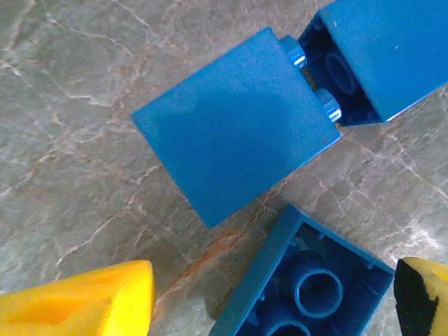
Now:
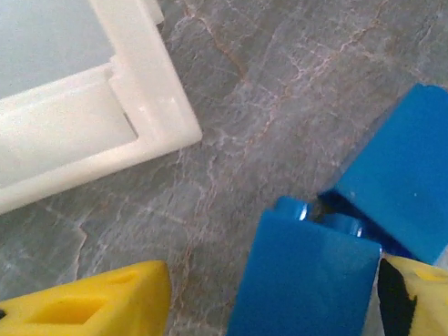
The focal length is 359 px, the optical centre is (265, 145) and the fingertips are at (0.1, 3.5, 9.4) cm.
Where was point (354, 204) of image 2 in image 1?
[333, 36]
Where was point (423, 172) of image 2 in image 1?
[413, 30]
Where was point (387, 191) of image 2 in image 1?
[370, 35]
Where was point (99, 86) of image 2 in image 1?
out of view
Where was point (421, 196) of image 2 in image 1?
[400, 51]
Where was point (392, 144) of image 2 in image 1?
out of view
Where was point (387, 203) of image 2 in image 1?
[365, 47]
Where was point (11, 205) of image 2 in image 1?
out of view
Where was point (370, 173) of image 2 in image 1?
[360, 9]
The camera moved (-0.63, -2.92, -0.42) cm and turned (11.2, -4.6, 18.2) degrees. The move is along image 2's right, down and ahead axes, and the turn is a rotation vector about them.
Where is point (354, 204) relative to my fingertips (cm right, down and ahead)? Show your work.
In image 1: (333, 36)
Lens distortion: small
Without the rotation = (333, 36) rotated by (-11.2, 4.6, -18.2) degrees = (333, 88)
Parallax in y = 88 − 204 = -116 px
Pixels from centre = 88 − 145 = -57 px
Depth = (focal length × move down − pixels from centre × move ahead) ÷ parallax = (359 × (-2.92) − (-57) × (-0.42)) ÷ (-116) = (-1048.28 − 23.94) ÷ (-116) = -1072.22 ÷ (-116) = 9.2 cm
Right of the camera = (x − centre x) × depth ÷ focal length = (354 − 265) × 9.2 ÷ 359 = 2.3 cm
Down from the camera = (y − centre y) × depth ÷ focal length = (204 − 145) × 9.2 ÷ 359 = 1.5 cm
Offset = (right, down, depth) − fingertips = (2.3, 1.5, 9.2) − (0.1, 3.5, 9.4) = (2.2, -2.0, -0.2) cm
Between the fingers? maybe
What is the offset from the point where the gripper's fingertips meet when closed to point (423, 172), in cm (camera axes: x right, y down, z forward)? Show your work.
In image 1: (413, 30)
Lens distortion: small
Without the rotation = (413, 30) rotated by (-11.2, 4.6, -18.2) degrees = (406, 57)
Parallax in y = 57 − 172 = -115 px
Pixels from centre = 57 − 145 = -88 px
Depth = (focal length × move down − pixels from centre × move ahead) ÷ parallax = (359 × (-2.92) − (-88) × (-0.42)) ÷ (-115) = (-1048.28 − 36.96) ÷ (-115) = -1085.24 ÷ (-115) = 9.4 cm
Right of the camera = (x − centre x) × depth ÷ focal length = (423 − 265) × 9.4 ÷ 359 = 4.1 cm
Down from the camera = (y − centre y) × depth ÷ focal length = (172 − 145) × 9.4 ÷ 359 = 0.7 cm
Offset = (right, down, depth) − fingertips = (4.1, 0.7, 9.4) − (0.1, 3.5, 9.4) = (4.0, -2.8, 0.0) cm
Between the fingers? no
